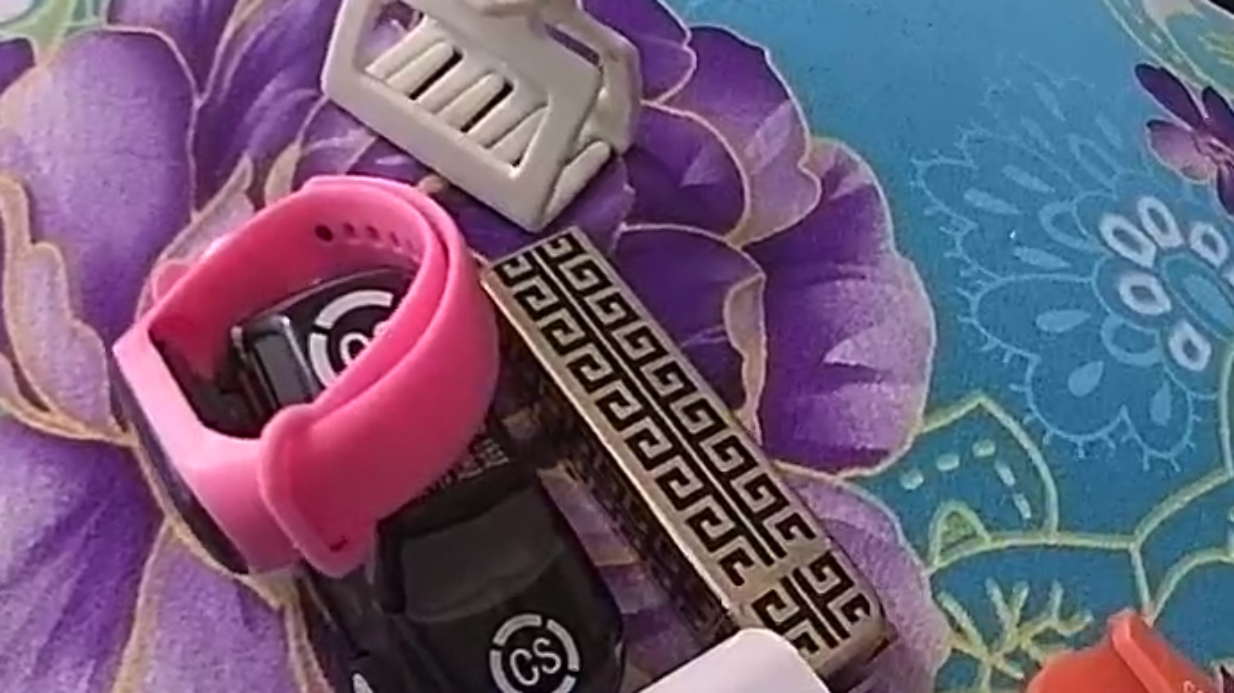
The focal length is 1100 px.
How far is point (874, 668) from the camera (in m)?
0.16
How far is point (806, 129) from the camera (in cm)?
21.1
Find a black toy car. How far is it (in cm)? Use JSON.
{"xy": [488, 608], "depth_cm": 13.0}
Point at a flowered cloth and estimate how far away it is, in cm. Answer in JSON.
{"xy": [1200, 299], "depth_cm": 21.5}
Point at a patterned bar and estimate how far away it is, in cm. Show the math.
Position in the image: (690, 454)
Edge pixels: (614, 514), (733, 420)
Span in the image = sqrt((733 - 614)**2 + (514 - 420)**2) = 152 px
Actual span ~ 2.2 cm
Distance from the camera = focal length * actual span / span in the image = 1100 * 2.2 / 152 = 15.9 cm
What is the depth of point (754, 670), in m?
0.13
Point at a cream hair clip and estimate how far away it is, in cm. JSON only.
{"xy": [488, 52], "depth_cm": 17.2}
